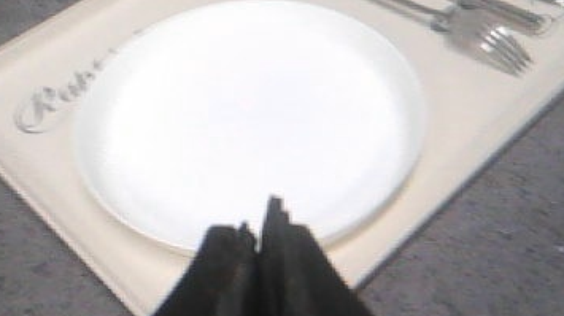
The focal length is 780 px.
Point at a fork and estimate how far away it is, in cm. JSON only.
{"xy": [483, 40], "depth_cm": 46.1}
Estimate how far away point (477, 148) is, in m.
0.400
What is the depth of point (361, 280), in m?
0.352
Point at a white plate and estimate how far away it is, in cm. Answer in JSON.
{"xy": [239, 104], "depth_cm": 43.8}
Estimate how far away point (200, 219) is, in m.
0.380
